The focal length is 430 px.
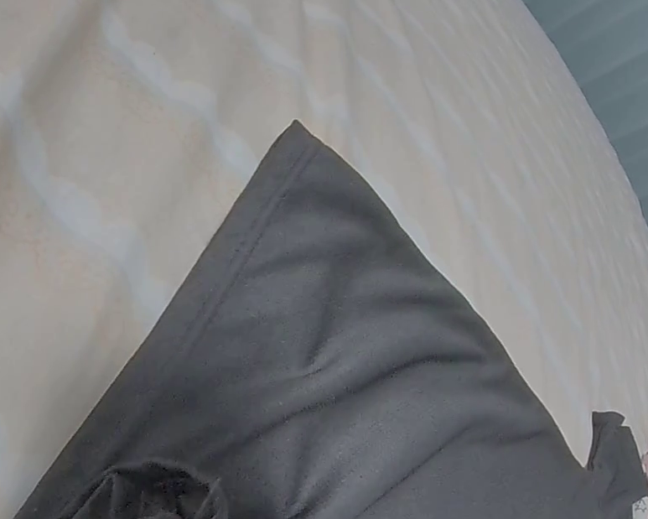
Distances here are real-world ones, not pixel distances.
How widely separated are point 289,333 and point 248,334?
19mm

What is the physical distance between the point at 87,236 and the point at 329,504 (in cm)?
13.6

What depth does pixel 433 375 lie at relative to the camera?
9.07 inches

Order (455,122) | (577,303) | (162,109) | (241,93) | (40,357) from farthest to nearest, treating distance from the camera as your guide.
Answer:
1. (577,303)
2. (455,122)
3. (241,93)
4. (162,109)
5. (40,357)

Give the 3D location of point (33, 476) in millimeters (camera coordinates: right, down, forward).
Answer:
(-82, 61, 95)

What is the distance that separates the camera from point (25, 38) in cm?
14.5

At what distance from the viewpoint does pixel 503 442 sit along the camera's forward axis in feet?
0.88

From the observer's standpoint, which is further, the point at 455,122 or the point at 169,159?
the point at 455,122

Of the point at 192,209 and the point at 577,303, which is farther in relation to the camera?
the point at 577,303

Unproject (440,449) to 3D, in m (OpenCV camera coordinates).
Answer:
(0.065, 0.094, 0.218)

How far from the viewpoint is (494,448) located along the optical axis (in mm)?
258

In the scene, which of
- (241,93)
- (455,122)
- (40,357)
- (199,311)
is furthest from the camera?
(455,122)

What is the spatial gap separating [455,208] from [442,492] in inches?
7.32

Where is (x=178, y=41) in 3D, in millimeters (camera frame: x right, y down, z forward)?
(-62, -107, 198)

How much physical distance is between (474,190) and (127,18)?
26.2 cm

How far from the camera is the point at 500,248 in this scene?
13.70 inches

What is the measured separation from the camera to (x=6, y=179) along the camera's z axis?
0.396 ft

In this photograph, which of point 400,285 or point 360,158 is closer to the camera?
point 400,285

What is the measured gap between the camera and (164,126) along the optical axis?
17.3cm

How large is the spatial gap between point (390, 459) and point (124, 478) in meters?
0.12

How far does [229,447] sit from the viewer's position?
137mm

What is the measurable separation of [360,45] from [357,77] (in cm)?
3.9

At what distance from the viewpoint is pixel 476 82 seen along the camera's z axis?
17.71 inches
